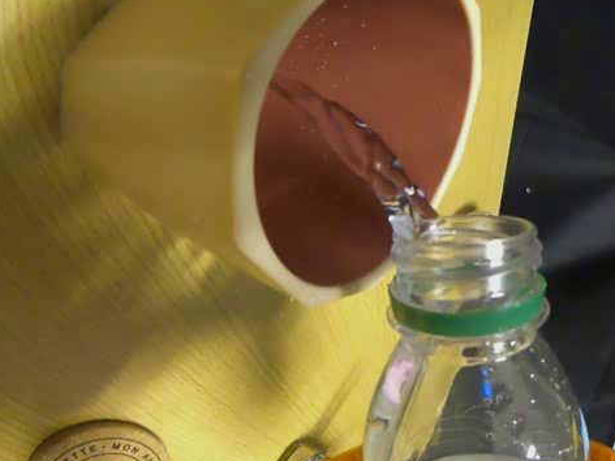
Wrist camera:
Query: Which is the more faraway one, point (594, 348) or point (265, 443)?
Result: point (594, 348)
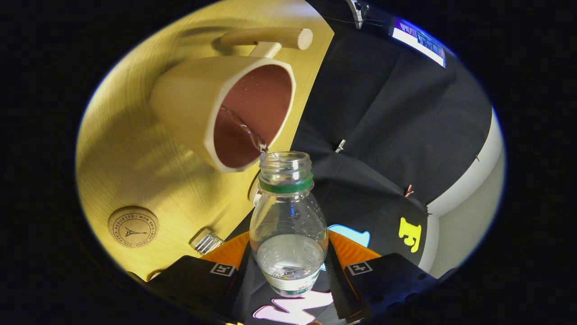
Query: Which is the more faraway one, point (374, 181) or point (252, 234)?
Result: point (374, 181)
